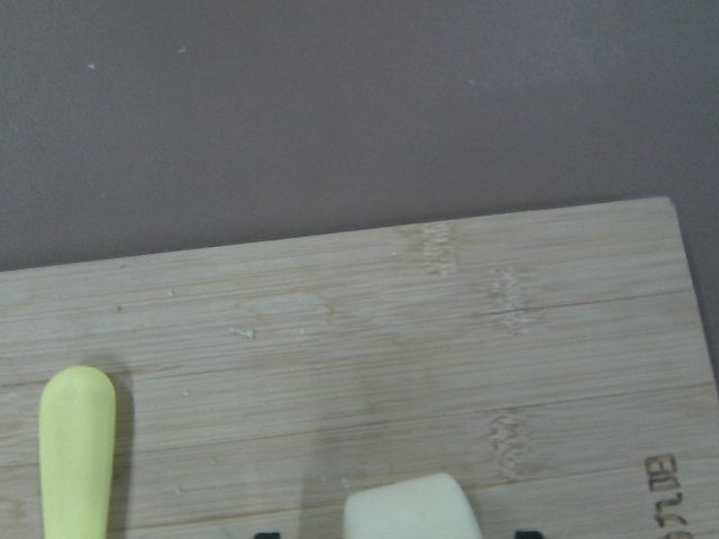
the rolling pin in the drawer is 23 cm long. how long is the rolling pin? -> the rolling pin is 23 cm long.
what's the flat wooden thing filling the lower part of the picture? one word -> board
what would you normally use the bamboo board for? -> chopping food on
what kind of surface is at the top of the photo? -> it's a plain, dark grey-brown surface with a few tiny specks on it.
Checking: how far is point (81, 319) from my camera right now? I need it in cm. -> 17.1 cm
